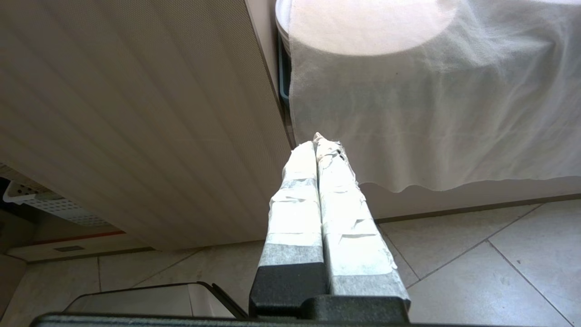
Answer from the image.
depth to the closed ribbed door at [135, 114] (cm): 34.1
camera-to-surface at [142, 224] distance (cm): 60.6
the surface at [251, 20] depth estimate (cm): 26.1
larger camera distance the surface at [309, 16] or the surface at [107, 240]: surface at [107, 240]
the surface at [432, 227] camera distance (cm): 68.7
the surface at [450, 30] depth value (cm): 34.6
